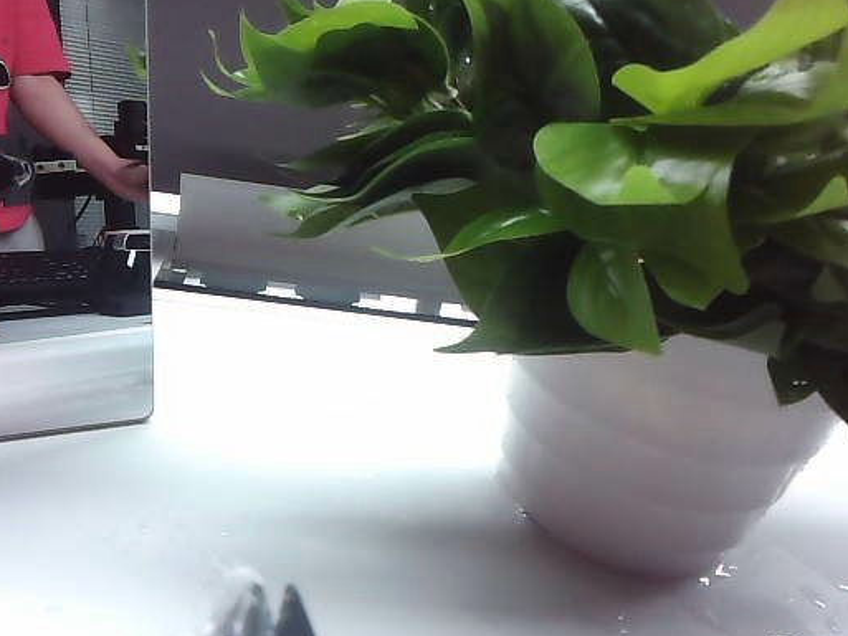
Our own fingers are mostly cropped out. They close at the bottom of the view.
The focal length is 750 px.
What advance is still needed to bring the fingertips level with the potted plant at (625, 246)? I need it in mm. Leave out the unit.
133
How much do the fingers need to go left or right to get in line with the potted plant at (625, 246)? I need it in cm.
right 8.9
